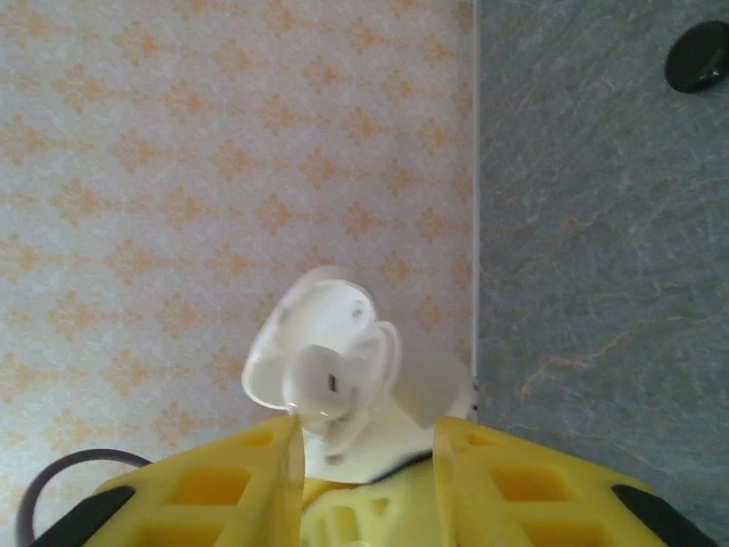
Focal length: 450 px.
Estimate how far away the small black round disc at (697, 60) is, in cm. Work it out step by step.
Physical size ≈ 4.8 cm
Edge pixels: (697, 25), (697, 91)
Size in the image = 91 − 25 = 66 px
Distance from the camera = focal length × physical size ÷ size in the image = 450 × 4.8 ÷ 66 = 32.7 cm
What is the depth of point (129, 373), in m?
0.569
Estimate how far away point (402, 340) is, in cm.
11.2
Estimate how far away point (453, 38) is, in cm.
73.3
